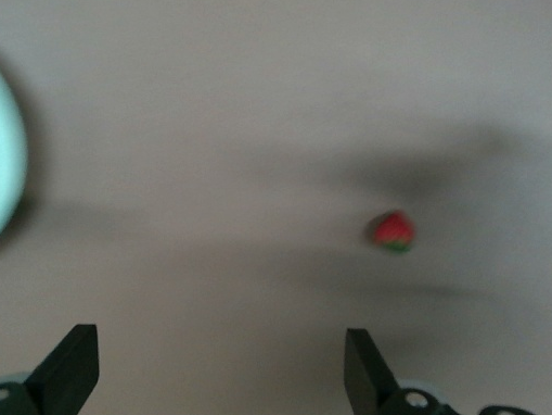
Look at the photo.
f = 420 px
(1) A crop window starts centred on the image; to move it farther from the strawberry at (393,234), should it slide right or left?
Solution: left
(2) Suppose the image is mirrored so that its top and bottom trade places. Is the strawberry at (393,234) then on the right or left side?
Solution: right
